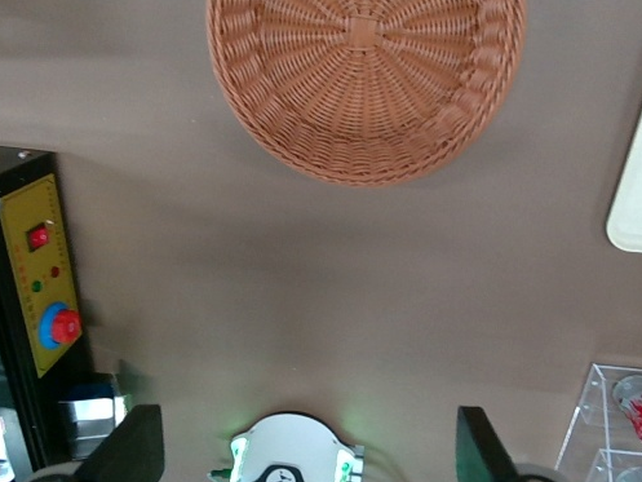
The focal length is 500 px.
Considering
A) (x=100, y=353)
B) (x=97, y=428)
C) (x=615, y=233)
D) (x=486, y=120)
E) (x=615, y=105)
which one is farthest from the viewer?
(x=100, y=353)

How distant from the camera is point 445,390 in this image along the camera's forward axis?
68.9 centimetres

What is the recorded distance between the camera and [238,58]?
0.51 meters

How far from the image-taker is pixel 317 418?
2.448ft

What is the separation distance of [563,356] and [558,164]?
0.26 m

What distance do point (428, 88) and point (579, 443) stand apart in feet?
1.80

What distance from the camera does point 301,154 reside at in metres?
0.53

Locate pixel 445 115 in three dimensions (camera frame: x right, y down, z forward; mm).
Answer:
(129, -130, 515)

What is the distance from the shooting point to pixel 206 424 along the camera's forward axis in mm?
774

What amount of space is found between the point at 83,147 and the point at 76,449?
16.27 inches

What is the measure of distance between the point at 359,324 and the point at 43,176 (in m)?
0.42

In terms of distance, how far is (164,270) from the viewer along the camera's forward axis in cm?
66.6

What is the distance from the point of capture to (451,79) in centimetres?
51.0

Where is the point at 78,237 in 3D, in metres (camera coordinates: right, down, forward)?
(-0.311, -0.005, 0.661)

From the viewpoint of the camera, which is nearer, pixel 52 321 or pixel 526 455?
pixel 52 321

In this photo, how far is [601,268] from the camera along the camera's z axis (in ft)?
1.91

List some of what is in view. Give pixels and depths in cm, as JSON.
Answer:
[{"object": "black box", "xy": [12, 300], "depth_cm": 56.3}]
